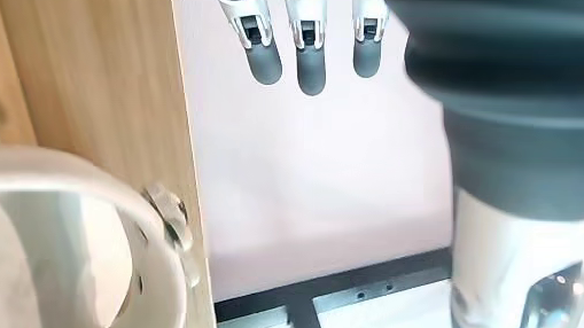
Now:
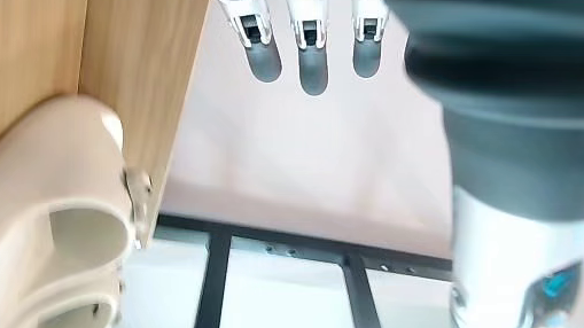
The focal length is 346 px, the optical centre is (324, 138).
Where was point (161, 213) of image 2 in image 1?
[216, 305]
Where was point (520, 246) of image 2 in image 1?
on the gripper
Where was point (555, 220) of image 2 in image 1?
on the gripper
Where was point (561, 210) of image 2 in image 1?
on the gripper
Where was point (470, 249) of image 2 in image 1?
on the gripper
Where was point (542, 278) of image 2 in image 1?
on the gripper
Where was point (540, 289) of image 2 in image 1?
on the gripper
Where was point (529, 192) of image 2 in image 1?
on the gripper
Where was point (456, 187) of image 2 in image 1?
on the gripper
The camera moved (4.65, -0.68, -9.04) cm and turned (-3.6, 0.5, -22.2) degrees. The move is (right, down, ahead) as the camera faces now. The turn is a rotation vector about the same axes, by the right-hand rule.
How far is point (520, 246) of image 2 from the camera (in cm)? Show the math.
Same point in image 1: it moves with the camera, so can't triangulate
Estimated depth ≈ 7.5 cm
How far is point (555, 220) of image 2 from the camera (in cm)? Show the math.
Same point in image 1: it moves with the camera, so can't triangulate
Estimated depth ≈ 6.9 cm
